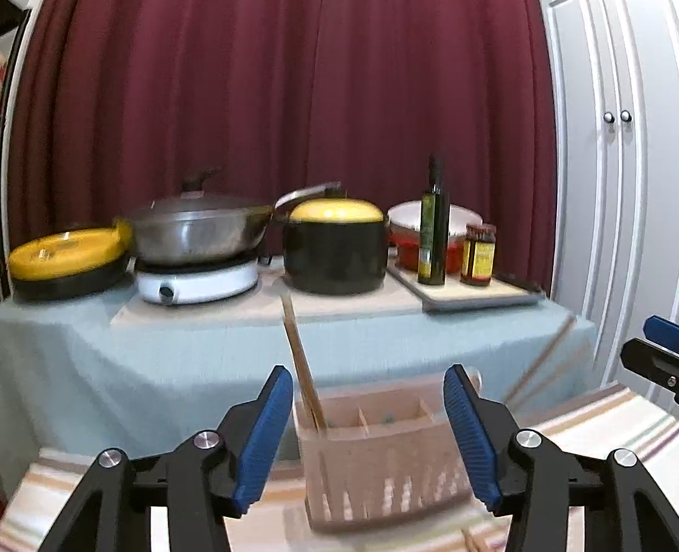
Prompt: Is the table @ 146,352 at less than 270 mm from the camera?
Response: nope

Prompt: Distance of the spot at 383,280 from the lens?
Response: As far as I can tell, the spot at 383,280 is 720 mm from the camera.

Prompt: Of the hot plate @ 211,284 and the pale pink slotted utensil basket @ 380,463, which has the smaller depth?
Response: Of the hot plate @ 211,284 and the pale pink slotted utensil basket @ 380,463, the lower depth value goes to the pale pink slotted utensil basket.

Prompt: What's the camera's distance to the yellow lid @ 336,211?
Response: In this image, the depth of the yellow lid @ 336,211 is roughly 622 mm.

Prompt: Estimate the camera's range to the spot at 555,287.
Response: The camera is separated from the spot at 555,287 by 1056 mm.

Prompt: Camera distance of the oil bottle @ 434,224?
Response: The oil bottle @ 434,224 appears at a camera distance of 646 mm.

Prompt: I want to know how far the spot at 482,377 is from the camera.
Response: The spot at 482,377 lies at roughly 539 mm from the camera.

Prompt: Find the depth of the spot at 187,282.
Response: The spot at 187,282 sits 537 mm from the camera.

